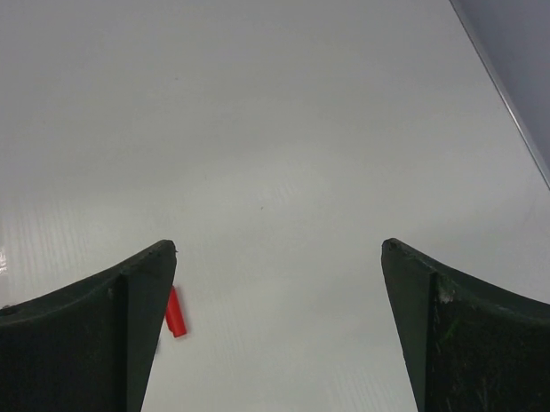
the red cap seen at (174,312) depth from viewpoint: 28.9cm
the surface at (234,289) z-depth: 30.5cm
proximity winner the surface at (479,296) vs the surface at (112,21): the surface at (479,296)
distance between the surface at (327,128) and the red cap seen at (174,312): 22.7cm
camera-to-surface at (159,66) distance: 36.4cm
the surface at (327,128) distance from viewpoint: 35.6cm
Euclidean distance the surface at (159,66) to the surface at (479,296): 36.8cm
